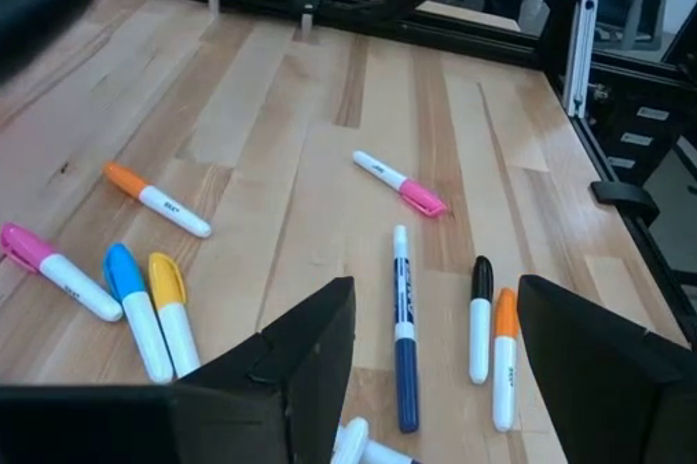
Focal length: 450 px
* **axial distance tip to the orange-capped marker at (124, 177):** 17.5 centimeters
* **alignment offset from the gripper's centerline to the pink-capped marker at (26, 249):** left 20.5 centimeters, down 3.7 centimeters
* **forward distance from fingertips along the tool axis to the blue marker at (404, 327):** 11.2 centimeters
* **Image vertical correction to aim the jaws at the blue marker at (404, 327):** down
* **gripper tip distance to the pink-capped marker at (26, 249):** 23.7 centimeters
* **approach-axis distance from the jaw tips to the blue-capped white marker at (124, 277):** 10.8 centimeters
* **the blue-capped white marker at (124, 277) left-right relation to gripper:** left
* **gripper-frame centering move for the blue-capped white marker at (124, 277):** left 15.3 centimeters, down 5.0 centimeters
